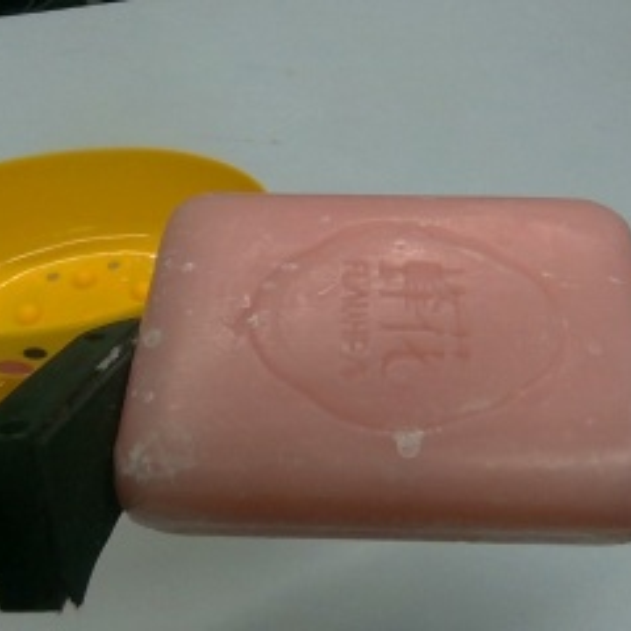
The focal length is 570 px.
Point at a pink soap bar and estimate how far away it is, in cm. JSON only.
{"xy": [403, 379], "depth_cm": 7.5}
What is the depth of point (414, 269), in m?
0.082
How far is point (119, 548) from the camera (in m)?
0.168
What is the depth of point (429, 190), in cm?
28.0
